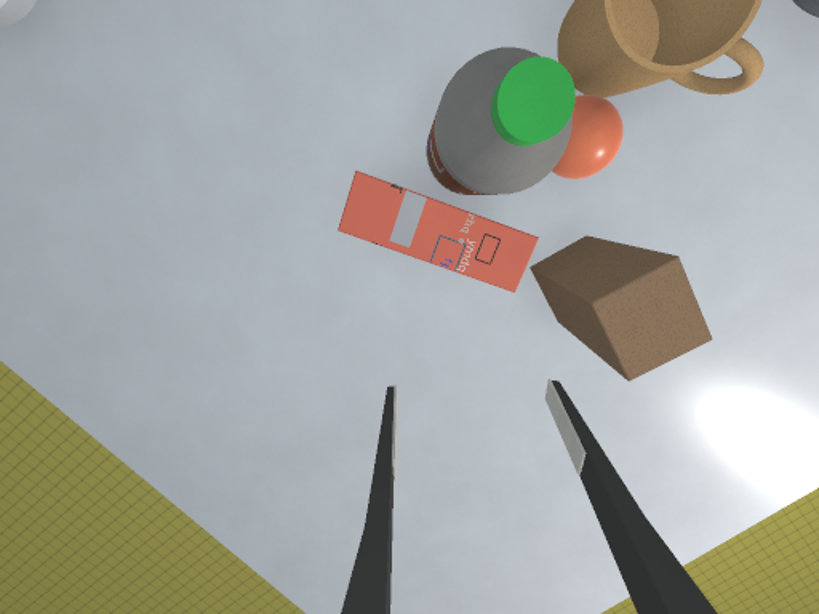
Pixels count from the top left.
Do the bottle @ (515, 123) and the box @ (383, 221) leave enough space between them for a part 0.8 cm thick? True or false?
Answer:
true
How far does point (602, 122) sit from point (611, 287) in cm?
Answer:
11.5
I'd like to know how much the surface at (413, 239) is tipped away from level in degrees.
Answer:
0
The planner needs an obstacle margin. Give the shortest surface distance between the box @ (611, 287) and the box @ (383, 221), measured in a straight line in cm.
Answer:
4.7
